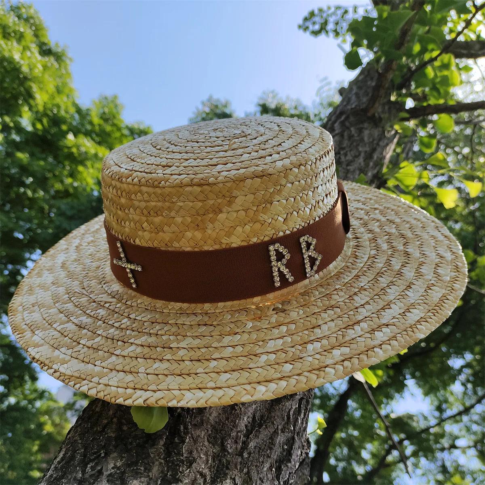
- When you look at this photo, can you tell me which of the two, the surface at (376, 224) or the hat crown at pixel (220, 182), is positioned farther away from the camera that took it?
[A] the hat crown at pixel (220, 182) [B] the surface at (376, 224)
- [B] the surface at (376, 224)
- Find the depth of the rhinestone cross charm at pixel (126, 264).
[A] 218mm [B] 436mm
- [B] 436mm
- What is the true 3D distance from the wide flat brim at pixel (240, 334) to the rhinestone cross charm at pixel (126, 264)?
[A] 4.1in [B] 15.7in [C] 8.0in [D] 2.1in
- [A] 4.1in
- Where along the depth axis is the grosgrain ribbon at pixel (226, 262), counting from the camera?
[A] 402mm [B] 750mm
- [A] 402mm
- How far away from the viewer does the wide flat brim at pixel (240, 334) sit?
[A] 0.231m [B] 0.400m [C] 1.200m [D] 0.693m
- [B] 0.400m
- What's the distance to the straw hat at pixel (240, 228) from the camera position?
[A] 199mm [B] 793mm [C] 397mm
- [C] 397mm
